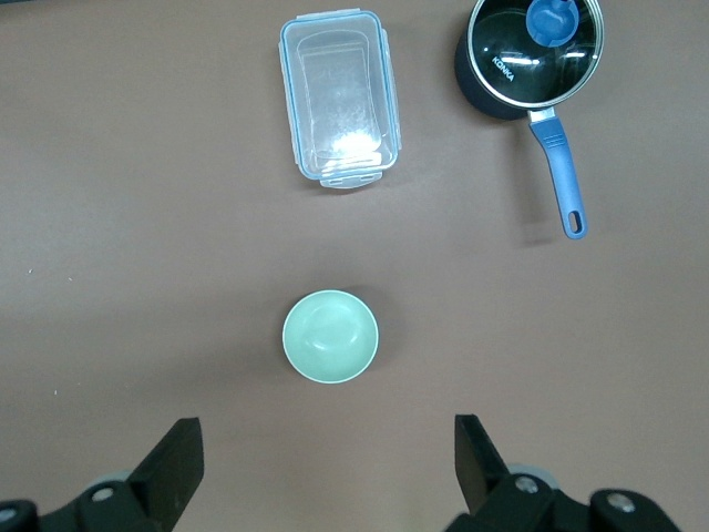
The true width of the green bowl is 13.8 centimeters.
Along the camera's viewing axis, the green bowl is 63.9 centimeters out.
